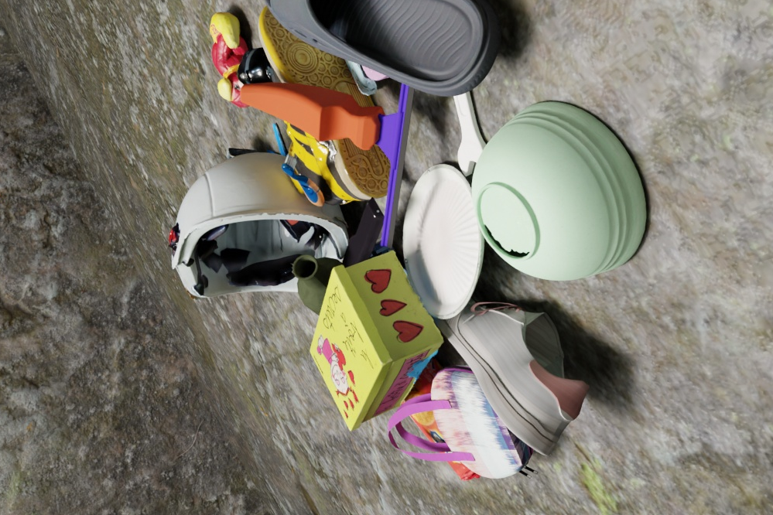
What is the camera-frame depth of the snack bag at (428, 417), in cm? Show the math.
Edge pixels: (430, 361), (470, 480)
Actual size across the view ≈ 15.8 cm
Size in the image = sqrt((470 - 430)^2 + (480 - 361)^2) = 126 px
Focal length ≈ 710 px
Distance from the camera = focal length * actual size / size in the image = 710 * 15.8 / 126 = 89.0 cm
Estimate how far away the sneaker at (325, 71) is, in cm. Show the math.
Edge pixels: (263, 9), (382, 197)
Actual size across the view ≈ 25.5 cm
Size in the image = sqrt((382 - 263)^2 + (197 - 9)^2) = 222 px
Distance from the camera = focal length * actual size / size in the image = 710 * 25.5 / 222 = 81.6 cm
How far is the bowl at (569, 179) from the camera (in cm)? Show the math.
Edge pixels: (558, 101), (558, 280)
Actual size across the view ≈ 14.5 cm
Size in the image = 280 - 101 = 179 px
Distance from the camera = focal length * actual size / size in the image = 710 * 14.5 / 179 = 57.5 cm
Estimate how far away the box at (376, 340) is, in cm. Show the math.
Edge pixels: (332, 269), (404, 398)
Actual size across the view ≈ 16.7 cm
Size in the image = sqrt((404 - 332)^2 + (398 - 269)^2) = 148 px
Distance from the camera = focal length * actual size / size in the image = 710 * 16.7 / 148 = 80.1 cm
